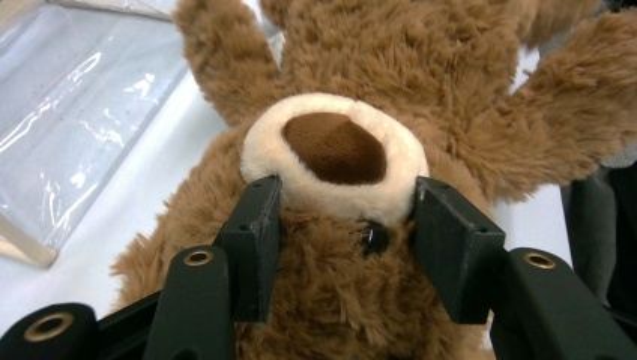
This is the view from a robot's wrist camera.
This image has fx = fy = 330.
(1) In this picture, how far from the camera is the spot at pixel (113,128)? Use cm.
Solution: ~25.4 cm.
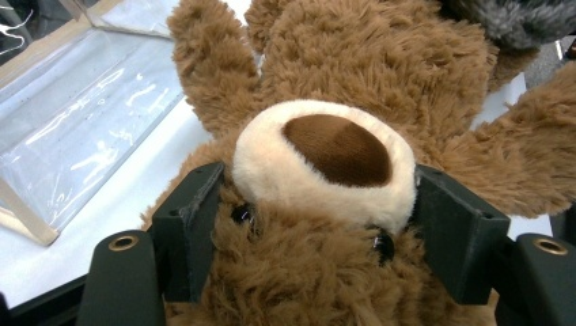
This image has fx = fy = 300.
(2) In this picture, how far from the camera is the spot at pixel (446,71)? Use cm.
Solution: ~15.9 cm.
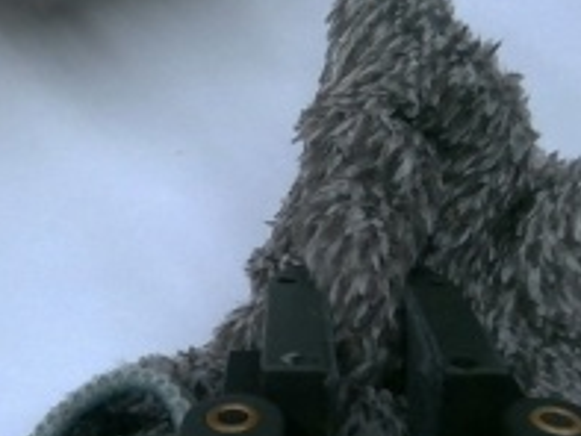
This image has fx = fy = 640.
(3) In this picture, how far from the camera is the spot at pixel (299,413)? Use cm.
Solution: ~7.1 cm.
